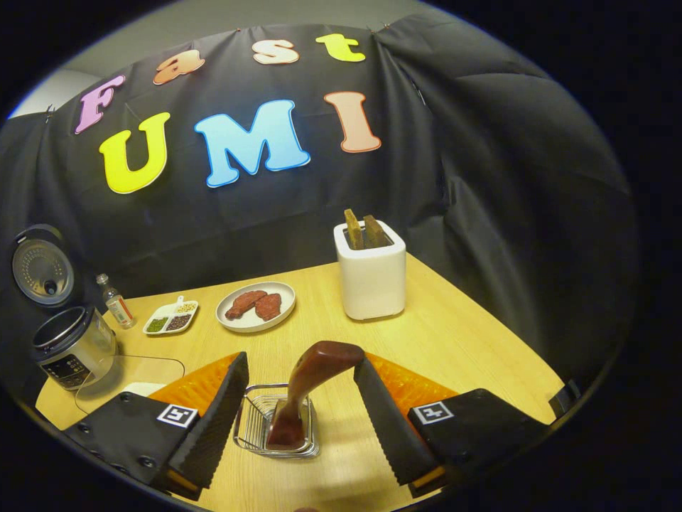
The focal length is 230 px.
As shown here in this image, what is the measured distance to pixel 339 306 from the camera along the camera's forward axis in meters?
0.484

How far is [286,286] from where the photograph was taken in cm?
55.4

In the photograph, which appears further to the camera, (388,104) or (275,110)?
(388,104)

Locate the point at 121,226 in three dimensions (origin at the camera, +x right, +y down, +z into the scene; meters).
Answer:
(-0.793, -0.134, 0.537)

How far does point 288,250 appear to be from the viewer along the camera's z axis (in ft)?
2.579

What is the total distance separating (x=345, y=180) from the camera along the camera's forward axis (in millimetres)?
770

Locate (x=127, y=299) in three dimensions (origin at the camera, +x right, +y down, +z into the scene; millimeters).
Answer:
(-859, 206, 609)

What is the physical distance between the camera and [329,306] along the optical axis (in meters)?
0.494

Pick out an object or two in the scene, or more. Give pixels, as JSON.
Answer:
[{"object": "spoon", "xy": [298, 398]}, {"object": "wire holder", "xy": [276, 427]}]

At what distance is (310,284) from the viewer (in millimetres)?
598

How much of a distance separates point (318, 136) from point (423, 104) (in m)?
0.487

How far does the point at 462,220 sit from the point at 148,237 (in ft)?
3.753

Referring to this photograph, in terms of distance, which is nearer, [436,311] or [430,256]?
[436,311]

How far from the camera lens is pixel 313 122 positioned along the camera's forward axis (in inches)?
26.51

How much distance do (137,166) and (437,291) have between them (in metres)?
1.030

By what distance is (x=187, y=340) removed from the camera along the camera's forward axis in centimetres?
39.7

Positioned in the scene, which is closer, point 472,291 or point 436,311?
point 436,311

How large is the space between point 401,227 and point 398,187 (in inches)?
7.07
